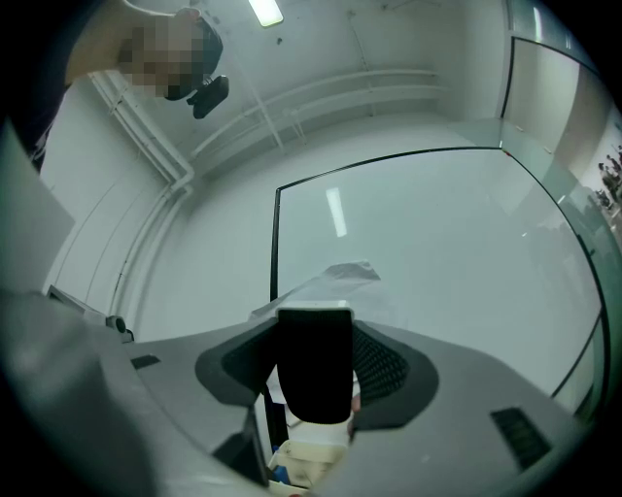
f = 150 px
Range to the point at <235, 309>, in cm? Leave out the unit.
74.7

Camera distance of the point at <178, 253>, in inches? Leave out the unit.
52.5

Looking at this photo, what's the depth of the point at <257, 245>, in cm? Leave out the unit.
95.7

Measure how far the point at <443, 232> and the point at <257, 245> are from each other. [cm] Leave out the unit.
96.6

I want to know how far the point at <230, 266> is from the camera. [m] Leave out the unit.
0.933

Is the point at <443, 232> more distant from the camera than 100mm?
Yep.

